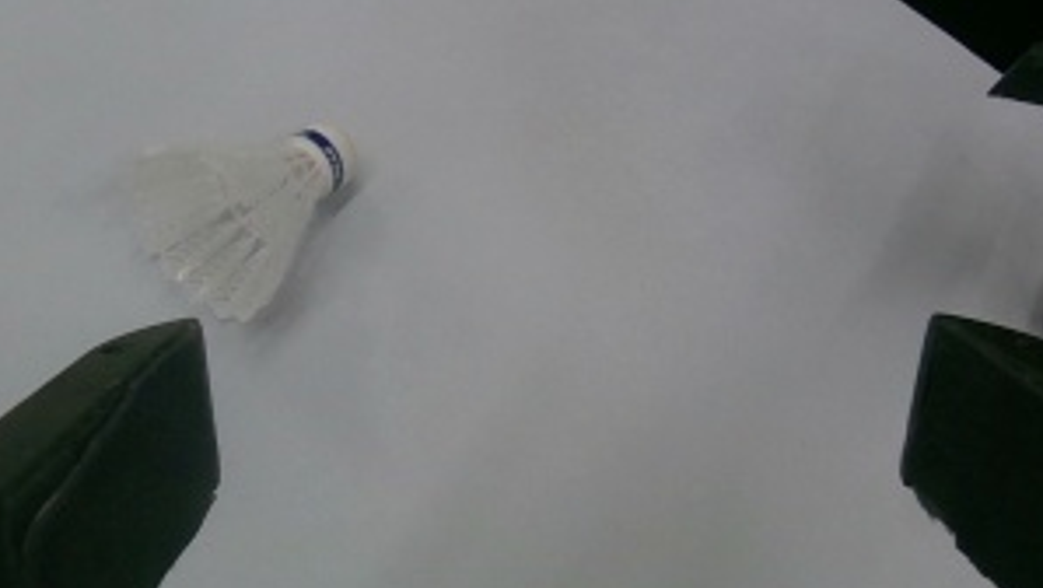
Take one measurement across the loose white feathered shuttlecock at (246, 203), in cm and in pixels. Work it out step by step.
Physical span: about 5.8 cm
Edges: (166, 148), (304, 243)
Span in the image = sqrt((304 - 166)^2 + (243 - 148)^2) = 168 px
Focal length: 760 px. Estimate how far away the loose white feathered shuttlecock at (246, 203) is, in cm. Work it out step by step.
Distance from the camera = focal length * physical span / span in the image = 760 * 5.8 / 168 = 26.2 cm
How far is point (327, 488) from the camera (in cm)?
25.1
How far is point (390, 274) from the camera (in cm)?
29.0
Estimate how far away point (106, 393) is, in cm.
7.2
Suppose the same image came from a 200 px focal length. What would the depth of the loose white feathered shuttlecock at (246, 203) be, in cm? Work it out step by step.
Distance from the camera = focal length * physical span / span in the image = 200 * 5.8 / 168 = 6.9 cm
